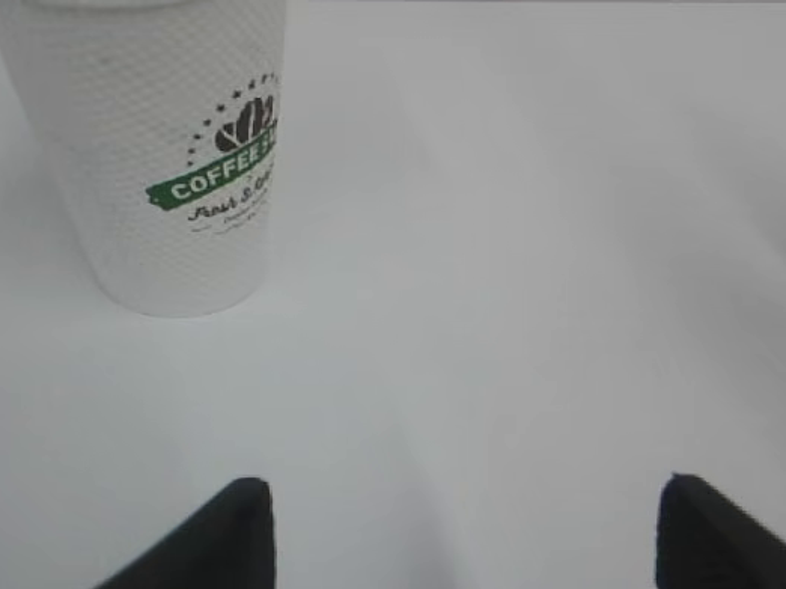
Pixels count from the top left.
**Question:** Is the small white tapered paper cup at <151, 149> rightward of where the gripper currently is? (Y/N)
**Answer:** N

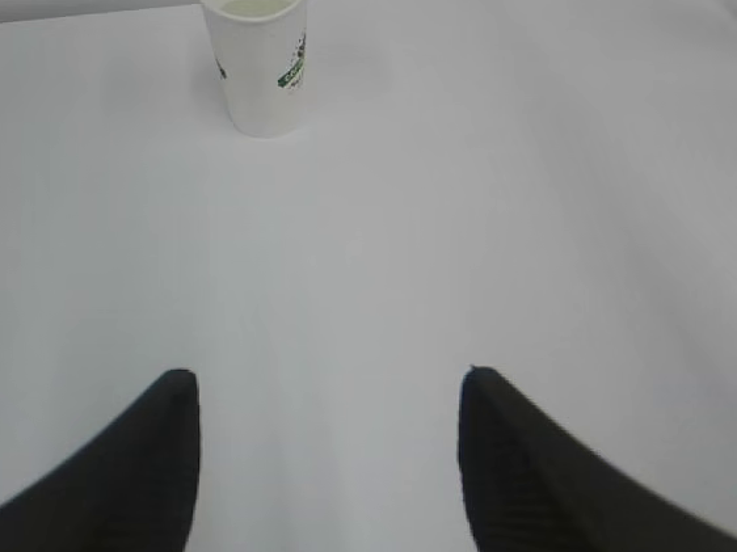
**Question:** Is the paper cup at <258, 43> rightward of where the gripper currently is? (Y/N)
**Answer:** N

